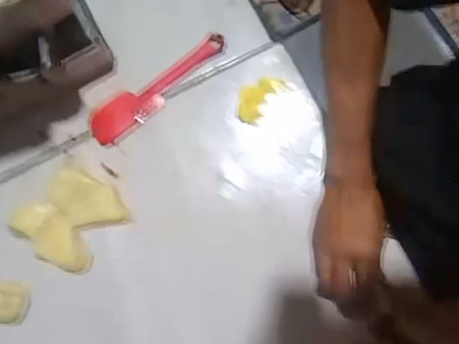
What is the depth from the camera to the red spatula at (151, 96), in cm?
51.7
